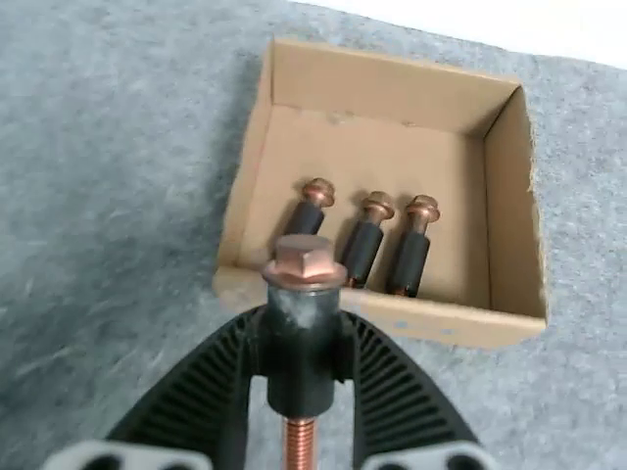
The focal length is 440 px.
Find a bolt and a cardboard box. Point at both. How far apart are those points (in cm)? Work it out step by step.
Bolt: at (423, 212), depth ≈ 25.6 cm
Cardboard box: at (366, 121), depth ≈ 30.2 cm
Offset in the image plane ≈ 7.1 cm
Depth offset = 30.2 - 25.6 = 4.6 cm
Total distance = √(offset in the image plane² + depth offset²) = √(7.1² + 4.6²) = 8.5 cm
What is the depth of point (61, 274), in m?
0.234
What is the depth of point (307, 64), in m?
0.268
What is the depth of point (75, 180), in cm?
26.0
